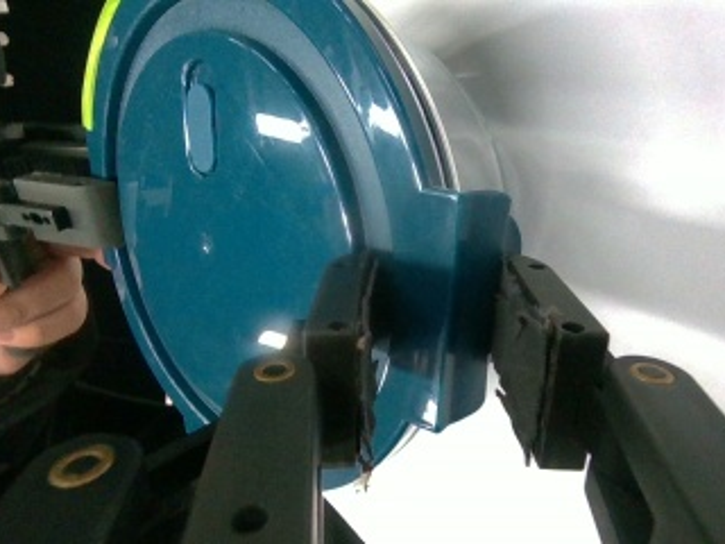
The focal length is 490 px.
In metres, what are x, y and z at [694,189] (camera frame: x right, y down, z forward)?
(0.083, -0.021, 0.118)

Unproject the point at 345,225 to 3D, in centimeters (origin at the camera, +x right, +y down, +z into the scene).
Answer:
(-0.3, -0.9, 9.6)

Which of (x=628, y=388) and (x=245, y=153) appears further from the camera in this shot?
(x=245, y=153)

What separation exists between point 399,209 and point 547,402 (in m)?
0.040

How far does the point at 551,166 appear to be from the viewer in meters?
0.148

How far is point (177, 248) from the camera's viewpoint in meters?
0.160

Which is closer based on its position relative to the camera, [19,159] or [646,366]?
[646,366]

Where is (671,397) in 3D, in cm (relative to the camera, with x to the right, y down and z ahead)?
(4.0, 1.6, 6.1)

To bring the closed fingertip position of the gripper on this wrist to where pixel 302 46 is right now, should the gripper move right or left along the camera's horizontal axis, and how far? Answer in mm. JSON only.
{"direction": "left", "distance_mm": 25}

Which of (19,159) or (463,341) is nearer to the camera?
(463,341)

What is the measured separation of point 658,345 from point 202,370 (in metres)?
0.138

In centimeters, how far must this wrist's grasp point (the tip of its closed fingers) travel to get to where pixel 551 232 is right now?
5.9

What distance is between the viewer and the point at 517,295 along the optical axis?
0.082 metres

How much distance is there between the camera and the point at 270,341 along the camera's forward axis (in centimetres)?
13.0

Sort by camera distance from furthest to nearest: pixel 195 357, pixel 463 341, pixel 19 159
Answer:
pixel 19 159 > pixel 195 357 > pixel 463 341

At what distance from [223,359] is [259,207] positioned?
0.199ft

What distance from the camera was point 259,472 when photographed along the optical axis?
5.0cm

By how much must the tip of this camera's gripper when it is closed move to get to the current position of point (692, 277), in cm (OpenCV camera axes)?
(6.8, -0.5, 0.6)

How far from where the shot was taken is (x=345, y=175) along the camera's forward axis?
0.310 ft

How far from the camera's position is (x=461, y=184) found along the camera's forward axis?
3.58 inches

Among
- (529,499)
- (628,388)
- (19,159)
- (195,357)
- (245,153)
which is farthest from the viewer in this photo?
(19,159)

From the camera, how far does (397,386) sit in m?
0.095

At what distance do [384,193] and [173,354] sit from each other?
0.403 feet

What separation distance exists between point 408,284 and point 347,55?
0.042 m

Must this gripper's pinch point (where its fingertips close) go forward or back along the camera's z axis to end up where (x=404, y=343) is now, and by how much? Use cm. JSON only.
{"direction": "back", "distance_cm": 1.9}

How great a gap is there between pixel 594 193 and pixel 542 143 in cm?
2.5

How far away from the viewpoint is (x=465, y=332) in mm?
88
